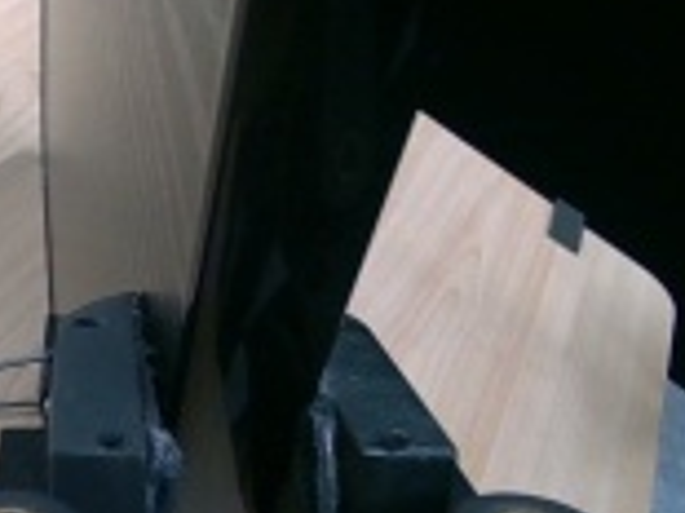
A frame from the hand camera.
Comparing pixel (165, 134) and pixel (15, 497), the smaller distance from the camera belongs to pixel (15, 497).
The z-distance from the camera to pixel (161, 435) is 0.085 metres.
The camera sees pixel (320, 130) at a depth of 0.071 metres.
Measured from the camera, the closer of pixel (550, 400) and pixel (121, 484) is pixel (121, 484).
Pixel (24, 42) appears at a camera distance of 0.461 metres.
